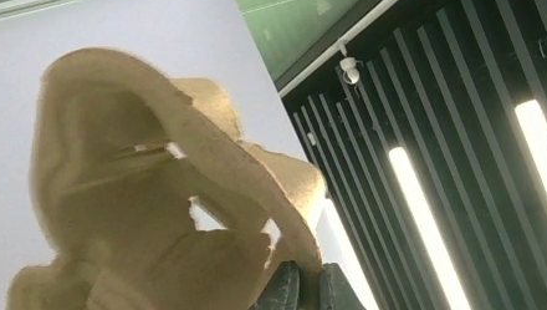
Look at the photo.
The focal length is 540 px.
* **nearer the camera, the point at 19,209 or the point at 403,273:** The point at 19,209.
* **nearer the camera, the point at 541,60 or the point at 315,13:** The point at 541,60.
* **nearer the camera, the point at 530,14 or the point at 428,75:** The point at 530,14.
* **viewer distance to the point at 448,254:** 3.0 m.
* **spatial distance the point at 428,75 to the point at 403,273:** 1.2 m.
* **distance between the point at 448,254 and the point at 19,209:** 2.6 m.
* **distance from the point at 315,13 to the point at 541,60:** 1.3 m.
